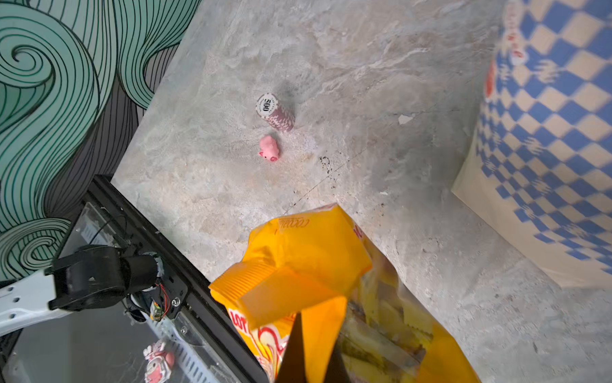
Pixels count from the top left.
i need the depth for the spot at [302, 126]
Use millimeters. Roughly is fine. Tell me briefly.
Somewhere near 410 mm.
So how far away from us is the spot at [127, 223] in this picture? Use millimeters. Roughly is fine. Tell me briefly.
532 mm, roughly.
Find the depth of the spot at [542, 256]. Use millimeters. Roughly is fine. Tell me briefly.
I'd estimate 223 mm.
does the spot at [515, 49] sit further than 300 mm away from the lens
no
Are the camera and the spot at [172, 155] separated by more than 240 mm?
yes
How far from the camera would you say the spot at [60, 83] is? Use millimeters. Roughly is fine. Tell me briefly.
Maybe 476 mm.
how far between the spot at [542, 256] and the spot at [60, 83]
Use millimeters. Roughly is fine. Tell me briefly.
~823 mm
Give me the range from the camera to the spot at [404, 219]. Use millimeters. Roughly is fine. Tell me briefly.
334 mm or so.
